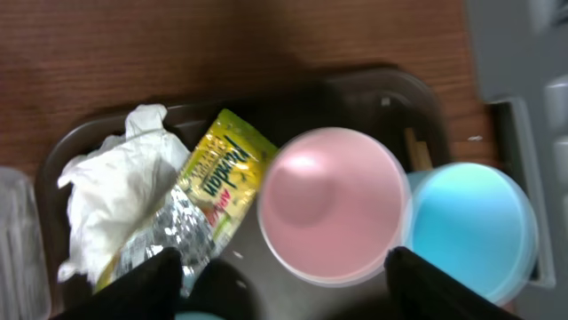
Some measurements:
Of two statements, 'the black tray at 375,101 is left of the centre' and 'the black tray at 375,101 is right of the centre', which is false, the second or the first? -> The first.
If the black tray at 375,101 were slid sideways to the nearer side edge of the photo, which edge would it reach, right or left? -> Right.
